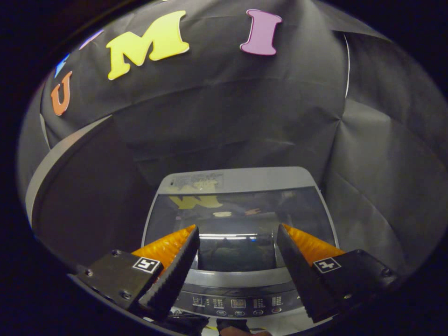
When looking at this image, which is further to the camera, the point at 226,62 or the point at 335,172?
the point at 335,172

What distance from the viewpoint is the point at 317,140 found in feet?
1.70

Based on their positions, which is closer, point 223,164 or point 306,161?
point 306,161

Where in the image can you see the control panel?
(237, 303)

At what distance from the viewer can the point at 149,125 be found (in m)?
0.56

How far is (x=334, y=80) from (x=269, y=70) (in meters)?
0.25

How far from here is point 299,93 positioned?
17.59 inches

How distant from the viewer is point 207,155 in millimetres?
719

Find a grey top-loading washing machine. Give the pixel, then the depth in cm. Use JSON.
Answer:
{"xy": [237, 179], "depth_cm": 30.0}

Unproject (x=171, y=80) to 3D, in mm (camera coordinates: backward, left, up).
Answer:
(-428, 204, 363)

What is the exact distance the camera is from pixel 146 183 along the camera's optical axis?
0.80 metres

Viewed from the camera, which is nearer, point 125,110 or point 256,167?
point 125,110

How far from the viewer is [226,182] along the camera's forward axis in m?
0.30

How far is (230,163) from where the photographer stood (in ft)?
2.52

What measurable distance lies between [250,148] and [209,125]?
0.23 m

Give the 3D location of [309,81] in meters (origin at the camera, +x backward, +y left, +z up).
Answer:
(-0.391, -0.301, 0.371)

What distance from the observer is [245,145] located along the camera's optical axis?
69.2cm

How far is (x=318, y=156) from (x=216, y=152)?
46.7 cm

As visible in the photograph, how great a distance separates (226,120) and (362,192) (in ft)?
2.05
